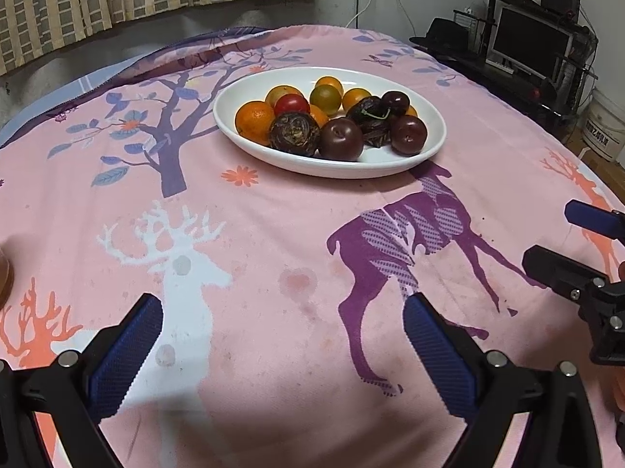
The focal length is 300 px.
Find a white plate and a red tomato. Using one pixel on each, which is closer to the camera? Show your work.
White plate: pixel (368, 166), depth ≈ 21.7 cm
Red tomato: pixel (290, 102), depth ≈ 24.8 cm
Compare the depths: 21.7 < 24.8
Answer: white plate
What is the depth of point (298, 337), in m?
0.16
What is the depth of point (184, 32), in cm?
90.4
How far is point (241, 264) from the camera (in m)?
0.20
